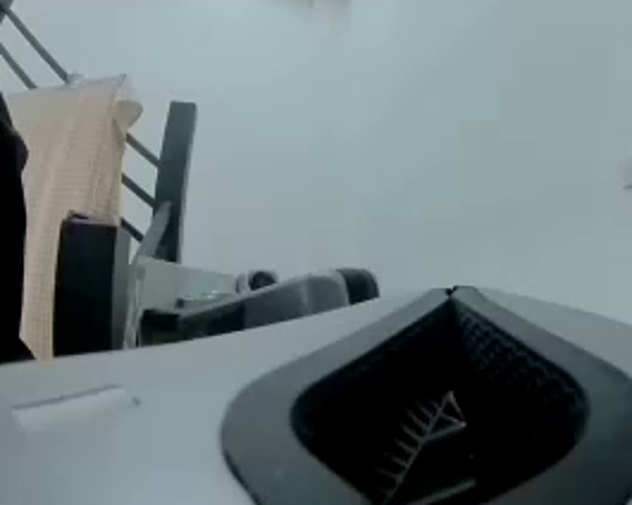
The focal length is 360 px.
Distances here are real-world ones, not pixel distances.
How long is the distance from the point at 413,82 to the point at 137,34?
3404 mm

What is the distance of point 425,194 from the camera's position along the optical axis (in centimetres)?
195.8

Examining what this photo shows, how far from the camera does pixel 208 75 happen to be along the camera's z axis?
3729 mm

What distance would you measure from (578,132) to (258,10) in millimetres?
4179

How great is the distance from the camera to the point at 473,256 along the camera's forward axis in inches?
61.11

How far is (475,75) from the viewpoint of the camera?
1418 mm

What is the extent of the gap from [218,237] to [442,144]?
8.117 feet

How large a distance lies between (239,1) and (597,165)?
175.35 inches

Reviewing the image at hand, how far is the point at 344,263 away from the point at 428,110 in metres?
1.939

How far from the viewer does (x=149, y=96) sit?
3.659 metres

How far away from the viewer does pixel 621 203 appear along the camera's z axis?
0.780 m

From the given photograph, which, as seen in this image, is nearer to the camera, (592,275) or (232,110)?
(592,275)

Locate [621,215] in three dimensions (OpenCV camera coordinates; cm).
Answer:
(83.3, -4.2, 78.6)

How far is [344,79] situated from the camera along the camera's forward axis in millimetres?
3720

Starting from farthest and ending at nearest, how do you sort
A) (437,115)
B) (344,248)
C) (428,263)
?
(344,248) > (428,263) > (437,115)

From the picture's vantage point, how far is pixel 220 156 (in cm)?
368.4

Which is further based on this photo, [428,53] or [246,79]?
[246,79]

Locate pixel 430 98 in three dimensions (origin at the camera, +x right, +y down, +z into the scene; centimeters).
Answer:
(61.4, -85.1, 184.8)

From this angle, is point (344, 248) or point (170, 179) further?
point (344, 248)

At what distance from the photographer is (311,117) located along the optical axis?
380.7 centimetres

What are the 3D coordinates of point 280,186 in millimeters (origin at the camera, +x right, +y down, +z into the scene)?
(-365, -629, 3721)

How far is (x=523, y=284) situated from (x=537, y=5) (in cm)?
111.4

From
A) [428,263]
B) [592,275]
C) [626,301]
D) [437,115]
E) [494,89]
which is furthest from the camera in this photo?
[428,263]
